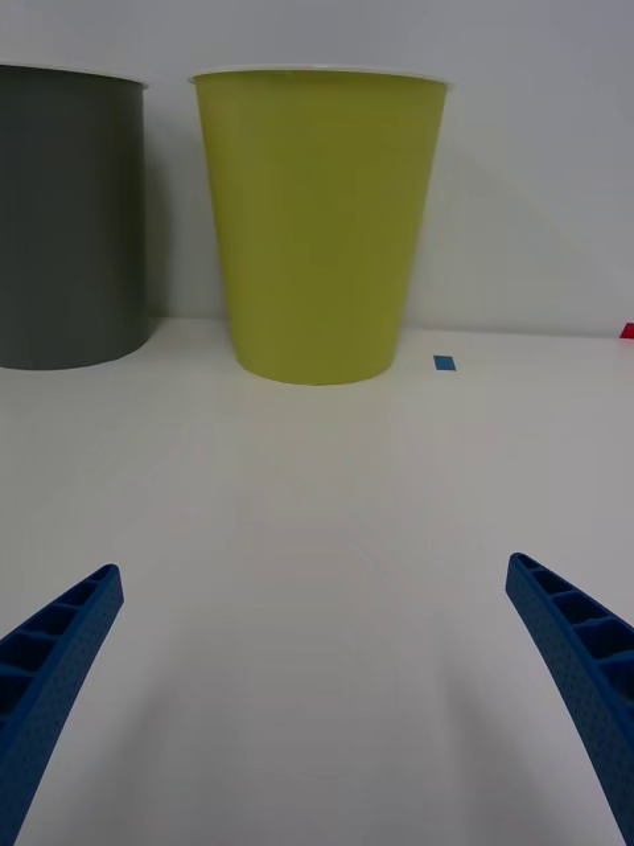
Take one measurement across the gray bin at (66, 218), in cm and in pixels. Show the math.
Actual size ~ 22.8 cm
Edges: (77, 73), (77, 366)
Apparent size = 366 - 73 = 293 px
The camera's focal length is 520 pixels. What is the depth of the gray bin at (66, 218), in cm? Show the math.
Distance from the camera = focal length * actual size / apparent size = 520 * 22.8 / 293 = 40.5 cm
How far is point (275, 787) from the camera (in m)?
0.170
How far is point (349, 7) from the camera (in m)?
0.455
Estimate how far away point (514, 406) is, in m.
0.427
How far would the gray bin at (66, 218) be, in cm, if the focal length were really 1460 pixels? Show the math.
Distance from the camera = focal length * actual size / apparent size = 1460 * 22.8 / 293 = 113.6 cm
